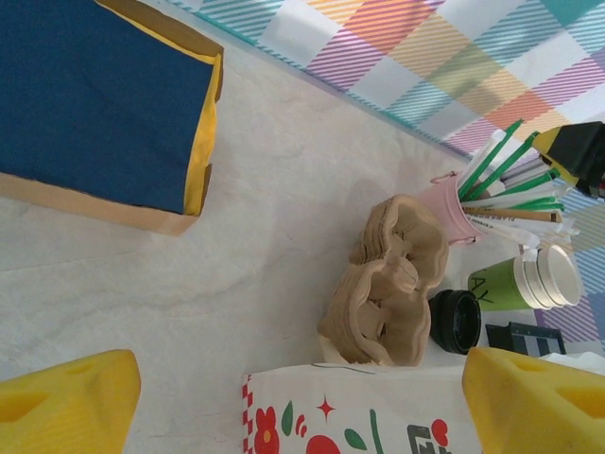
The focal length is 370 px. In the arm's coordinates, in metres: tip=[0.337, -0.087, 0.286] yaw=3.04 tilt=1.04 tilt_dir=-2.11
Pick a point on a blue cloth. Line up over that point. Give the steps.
Blue cloth: pixel (101, 103)
Going straight down, the gripper lands at: (100, 393)
Offset right in the image ≈ -0.053 m
Offset up in the image ≈ 0.234 m
Image right, in the arm's axes = (cos(yaw), sin(yaw)) = (cos(3.04), sin(3.04)) = (-0.995, 0.101)
Image up, in the arm's axes = (-sin(yaw), cos(yaw)) = (-0.101, -0.995)
Move = offset right × image right + offset up × image up = -0.053 × (-0.995, 0.101) + 0.234 × (-0.101, -0.995) = (0.029, -0.238) m
New position = tip + move = (0.337, -0.087) + (0.029, -0.238) = (0.366, -0.325) m
Distance to move = √(0.029² + (-0.238)²) = 0.240 m
Lined up before moving (within 0.02 m)? 0.240 ≥ 0.02, so no
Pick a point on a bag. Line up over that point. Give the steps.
Bag: pixel (314, 409)
Going straight down, the gripper lands at: (100, 393)
Offset right in the image ≈ 0.119 m
Offset up in the image ≈ -0.011 m
Image right, in the arm's axes = (cos(yaw), sin(yaw)) = (cos(3.04), sin(3.04)) = (-0.995, 0.101)
Image up, in the arm's axes = (-sin(yaw), cos(yaw)) = (-0.101, -0.995)
Move = offset right × image right + offset up × image up = 0.119 × (-0.995, 0.101) + (-0.011) × (-0.101, -0.995) = (-0.117, 0.023) m
New position = tip + move = (0.337, -0.087) + (-0.117, 0.023) = (0.220, -0.064) m
Distance to move = √((-0.117)² + 0.023²) = 0.119 m
Lined up before moving (within 0.02 m)? 0.119 ≥ 0.02, so no
